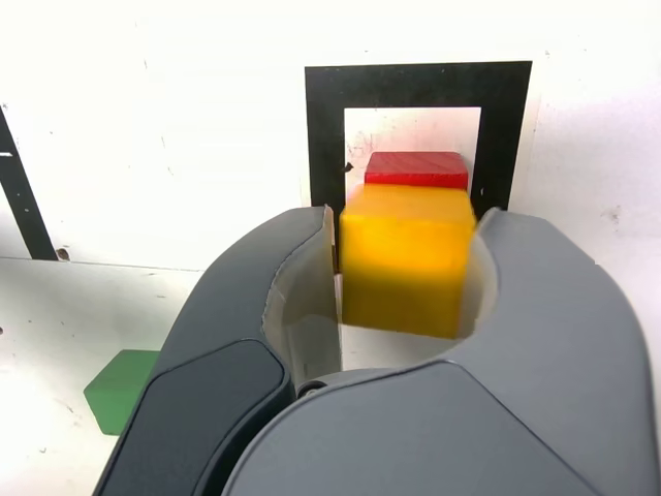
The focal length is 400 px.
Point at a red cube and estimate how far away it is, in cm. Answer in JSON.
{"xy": [415, 168], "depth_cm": 16.3}
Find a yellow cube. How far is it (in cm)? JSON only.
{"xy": [408, 261], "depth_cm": 11.7}
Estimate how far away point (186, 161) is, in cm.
21.3
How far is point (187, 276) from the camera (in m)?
0.246
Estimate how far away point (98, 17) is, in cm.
18.9
